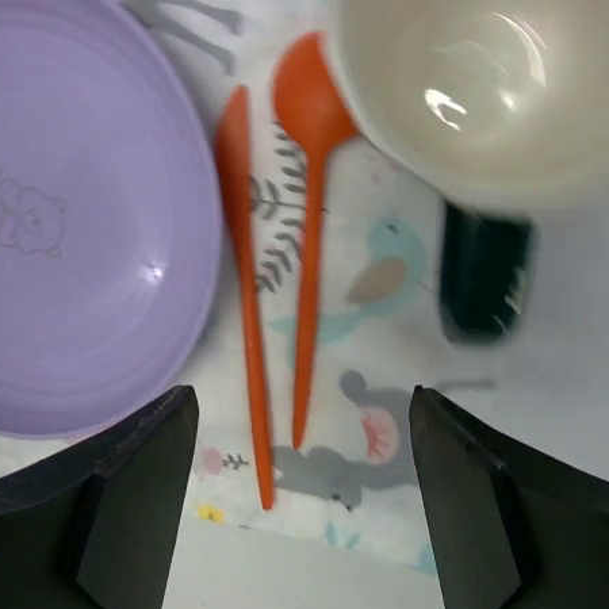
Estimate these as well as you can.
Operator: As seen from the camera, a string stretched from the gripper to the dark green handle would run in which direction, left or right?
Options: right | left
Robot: right
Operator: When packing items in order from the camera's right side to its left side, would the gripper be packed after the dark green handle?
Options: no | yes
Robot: yes
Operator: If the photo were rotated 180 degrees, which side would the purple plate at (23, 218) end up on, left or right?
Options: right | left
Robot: right
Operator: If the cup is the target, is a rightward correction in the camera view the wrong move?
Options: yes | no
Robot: no
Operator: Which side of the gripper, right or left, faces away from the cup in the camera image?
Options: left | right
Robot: left
